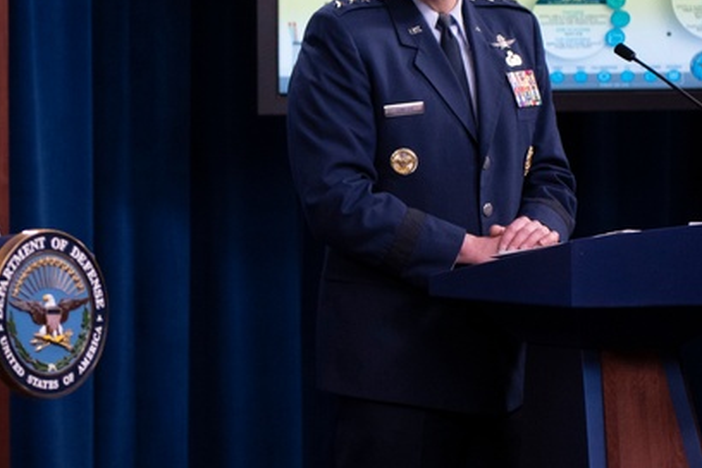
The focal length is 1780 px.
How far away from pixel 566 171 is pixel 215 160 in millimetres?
1173

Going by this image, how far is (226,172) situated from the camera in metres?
4.19

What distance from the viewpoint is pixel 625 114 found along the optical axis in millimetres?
4472

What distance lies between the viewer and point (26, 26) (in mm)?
3863

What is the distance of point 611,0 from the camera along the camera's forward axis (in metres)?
4.04

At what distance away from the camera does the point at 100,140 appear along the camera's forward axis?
4.03 meters

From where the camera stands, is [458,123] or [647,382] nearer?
[647,382]

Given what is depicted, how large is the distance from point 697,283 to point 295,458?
1.96m

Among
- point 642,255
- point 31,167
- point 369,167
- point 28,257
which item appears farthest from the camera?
point 31,167

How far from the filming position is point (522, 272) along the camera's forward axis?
2.48m

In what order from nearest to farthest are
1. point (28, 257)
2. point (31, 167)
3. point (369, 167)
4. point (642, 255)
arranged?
point (28, 257) → point (642, 255) → point (369, 167) → point (31, 167)

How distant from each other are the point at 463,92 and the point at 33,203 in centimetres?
119

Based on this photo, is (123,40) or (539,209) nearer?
(539,209)

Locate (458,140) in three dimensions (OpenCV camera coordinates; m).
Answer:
(0.18, -0.16, 3.06)

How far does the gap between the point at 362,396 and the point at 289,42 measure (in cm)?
115

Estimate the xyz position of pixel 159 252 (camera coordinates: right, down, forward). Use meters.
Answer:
(-0.44, 0.04, 4.08)

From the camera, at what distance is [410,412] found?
2980 millimetres

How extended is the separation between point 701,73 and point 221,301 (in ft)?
3.96

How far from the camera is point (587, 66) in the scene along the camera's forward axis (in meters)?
4.01

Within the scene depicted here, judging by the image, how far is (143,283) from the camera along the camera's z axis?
13.4ft

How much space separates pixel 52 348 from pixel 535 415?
1.00 meters

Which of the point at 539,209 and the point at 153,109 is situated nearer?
the point at 539,209

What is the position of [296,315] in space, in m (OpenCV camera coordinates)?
(-0.13, 0.20, 4.25)
